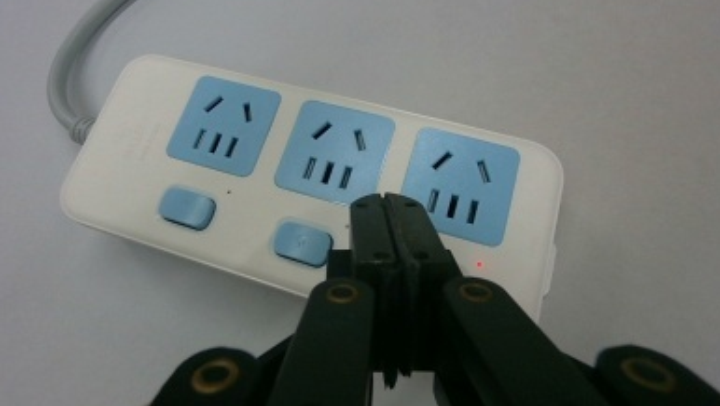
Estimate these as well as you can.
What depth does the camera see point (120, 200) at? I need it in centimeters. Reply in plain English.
Looking through the camera, point (120, 200) is about 13.7 cm away.
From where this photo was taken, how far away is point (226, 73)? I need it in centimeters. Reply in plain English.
The distance between the lens and point (226, 73) is 14.9 cm.
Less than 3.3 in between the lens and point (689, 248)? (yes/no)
No
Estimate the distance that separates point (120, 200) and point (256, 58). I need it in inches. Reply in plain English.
The distance from point (120, 200) to point (256, 58) is 3.5 in.
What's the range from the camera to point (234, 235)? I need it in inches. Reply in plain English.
Point (234, 235) sits 5.2 in from the camera.
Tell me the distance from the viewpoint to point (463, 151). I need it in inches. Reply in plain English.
From where the picture was taken, point (463, 151) is about 5.3 in away.
